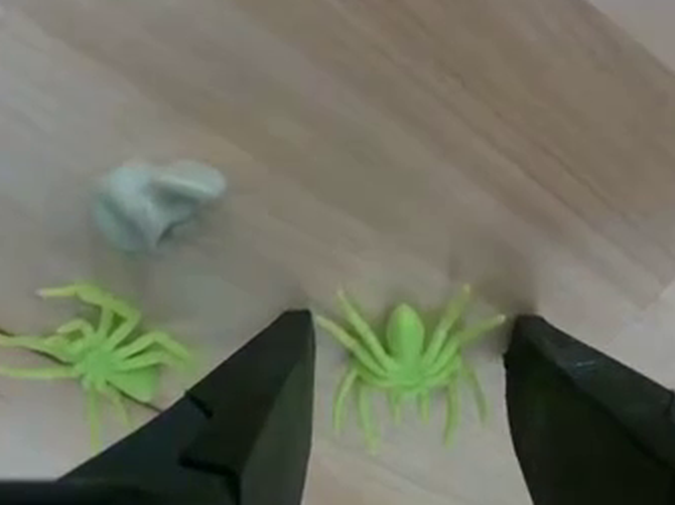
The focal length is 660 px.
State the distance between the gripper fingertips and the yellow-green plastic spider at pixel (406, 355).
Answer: roughly 0.003 meters
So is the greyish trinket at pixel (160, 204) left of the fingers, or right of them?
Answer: My answer: left.
